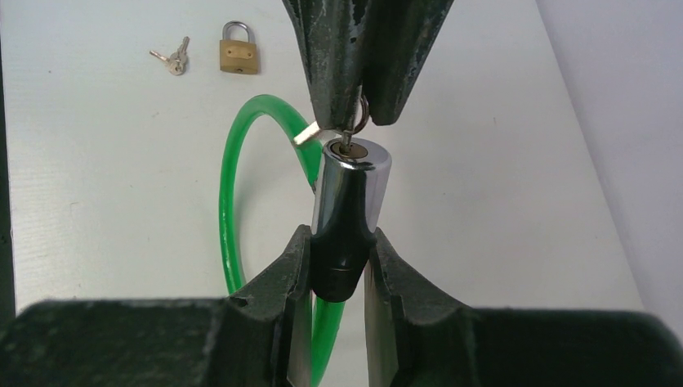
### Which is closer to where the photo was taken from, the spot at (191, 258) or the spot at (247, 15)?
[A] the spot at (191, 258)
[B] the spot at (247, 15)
A

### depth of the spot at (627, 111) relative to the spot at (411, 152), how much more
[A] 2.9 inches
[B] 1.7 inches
A

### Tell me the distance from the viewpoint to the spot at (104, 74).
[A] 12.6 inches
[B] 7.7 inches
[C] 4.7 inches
A

